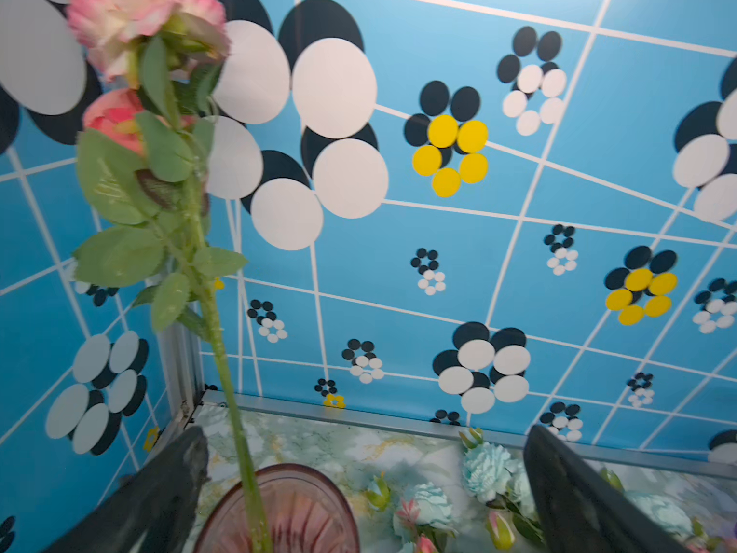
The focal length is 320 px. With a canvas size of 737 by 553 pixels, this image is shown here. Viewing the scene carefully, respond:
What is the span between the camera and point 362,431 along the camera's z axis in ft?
1.726

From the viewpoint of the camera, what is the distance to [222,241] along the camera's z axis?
0.432 metres

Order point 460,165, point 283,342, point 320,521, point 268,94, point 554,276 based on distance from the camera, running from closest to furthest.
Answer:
1. point 320,521
2. point 268,94
3. point 460,165
4. point 554,276
5. point 283,342

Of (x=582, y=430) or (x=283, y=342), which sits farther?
(x=582, y=430)

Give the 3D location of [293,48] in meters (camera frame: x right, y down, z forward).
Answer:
(-0.078, -0.224, 0.326)

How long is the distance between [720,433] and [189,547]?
83.2 centimetres

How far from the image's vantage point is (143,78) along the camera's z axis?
6.62 inches

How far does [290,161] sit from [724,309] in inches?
24.68

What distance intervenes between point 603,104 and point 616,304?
263 mm

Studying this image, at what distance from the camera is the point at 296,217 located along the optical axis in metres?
0.416

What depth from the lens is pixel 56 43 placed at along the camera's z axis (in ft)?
0.781

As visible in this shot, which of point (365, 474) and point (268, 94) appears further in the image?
point (365, 474)

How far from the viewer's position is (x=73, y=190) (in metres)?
0.278

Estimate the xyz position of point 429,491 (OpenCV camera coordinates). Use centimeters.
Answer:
(7.5, 24.5, 41.0)

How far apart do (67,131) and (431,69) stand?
343mm

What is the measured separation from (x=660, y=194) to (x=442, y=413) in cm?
42.9

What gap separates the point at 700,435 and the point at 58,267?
0.941 meters

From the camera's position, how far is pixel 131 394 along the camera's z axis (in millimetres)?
413

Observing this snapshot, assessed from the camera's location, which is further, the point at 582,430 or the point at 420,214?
the point at 582,430

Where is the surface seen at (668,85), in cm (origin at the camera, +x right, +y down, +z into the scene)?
(31.9, -19.1, 34.4)

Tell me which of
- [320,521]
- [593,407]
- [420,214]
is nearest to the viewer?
[320,521]

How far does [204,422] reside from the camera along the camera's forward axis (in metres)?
0.488

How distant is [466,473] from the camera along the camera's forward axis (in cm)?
47.3
